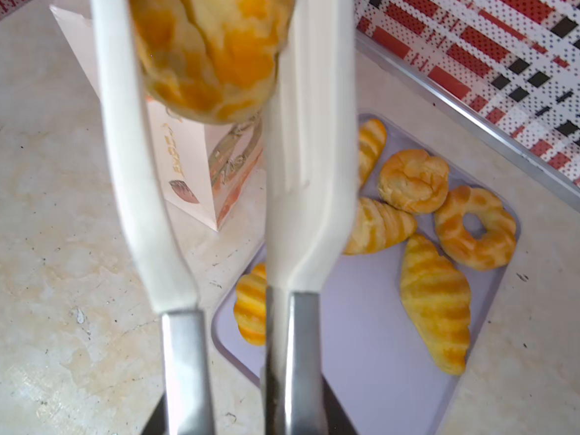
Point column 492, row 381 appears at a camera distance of 44 cm.
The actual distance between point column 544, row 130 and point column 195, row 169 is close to 55 cm.
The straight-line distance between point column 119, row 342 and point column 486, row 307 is 45 cm.
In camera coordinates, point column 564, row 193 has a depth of 56 cm.
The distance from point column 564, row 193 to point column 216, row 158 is 55 cm.
